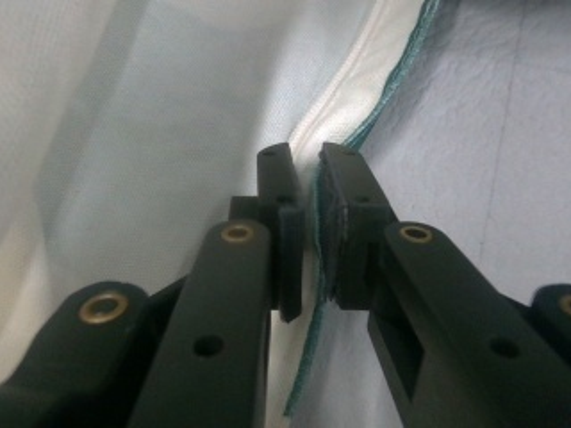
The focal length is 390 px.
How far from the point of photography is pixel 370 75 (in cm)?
10.9

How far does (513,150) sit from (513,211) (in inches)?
0.76

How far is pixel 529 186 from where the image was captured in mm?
112

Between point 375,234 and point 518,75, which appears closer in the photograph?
point 375,234

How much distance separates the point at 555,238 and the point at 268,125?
86 millimetres

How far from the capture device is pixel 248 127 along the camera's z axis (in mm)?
116

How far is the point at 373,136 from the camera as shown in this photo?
4.50 inches

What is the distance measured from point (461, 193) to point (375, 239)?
0.184 feet

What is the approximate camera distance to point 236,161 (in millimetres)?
115

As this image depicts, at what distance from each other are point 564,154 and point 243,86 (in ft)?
0.320

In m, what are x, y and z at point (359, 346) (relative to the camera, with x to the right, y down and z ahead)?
(0.019, 0.035, 0.101)

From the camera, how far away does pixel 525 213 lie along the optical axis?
0.109m

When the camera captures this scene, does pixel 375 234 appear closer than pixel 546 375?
No

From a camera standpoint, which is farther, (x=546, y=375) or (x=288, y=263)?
(x=288, y=263)

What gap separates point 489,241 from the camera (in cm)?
10.8

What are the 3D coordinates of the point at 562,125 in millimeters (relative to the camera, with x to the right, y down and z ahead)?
(83, -26, 117)

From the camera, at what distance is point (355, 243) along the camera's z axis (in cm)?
7.0

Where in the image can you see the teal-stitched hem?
(320,268)
